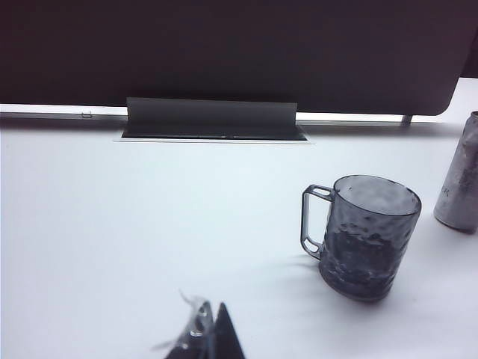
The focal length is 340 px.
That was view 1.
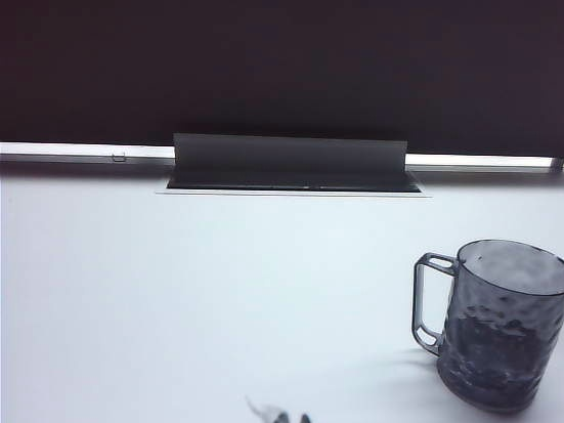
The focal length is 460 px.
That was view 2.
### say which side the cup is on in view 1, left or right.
right

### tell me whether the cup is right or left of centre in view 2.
right

